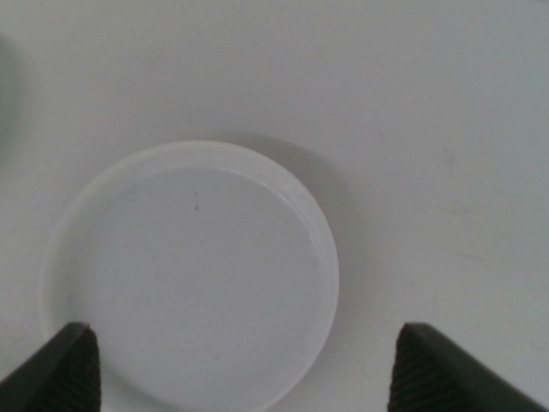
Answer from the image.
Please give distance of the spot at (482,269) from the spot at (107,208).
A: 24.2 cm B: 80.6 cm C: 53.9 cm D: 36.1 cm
A
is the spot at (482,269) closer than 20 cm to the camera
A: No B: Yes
A
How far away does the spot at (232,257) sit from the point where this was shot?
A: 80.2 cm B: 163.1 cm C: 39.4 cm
C
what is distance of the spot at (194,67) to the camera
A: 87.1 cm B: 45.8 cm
B
